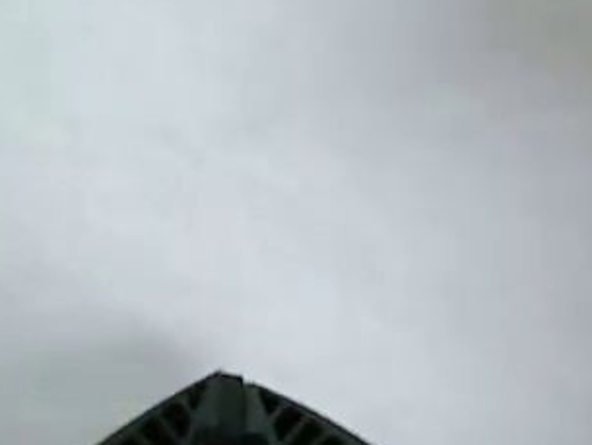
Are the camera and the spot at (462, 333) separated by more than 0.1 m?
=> yes
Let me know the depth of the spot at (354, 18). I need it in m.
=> 0.148 m
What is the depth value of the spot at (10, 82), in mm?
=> 151 mm
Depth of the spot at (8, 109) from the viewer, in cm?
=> 15.1 cm
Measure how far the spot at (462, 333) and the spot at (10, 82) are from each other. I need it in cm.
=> 8.8 cm
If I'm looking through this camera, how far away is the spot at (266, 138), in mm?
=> 150 mm
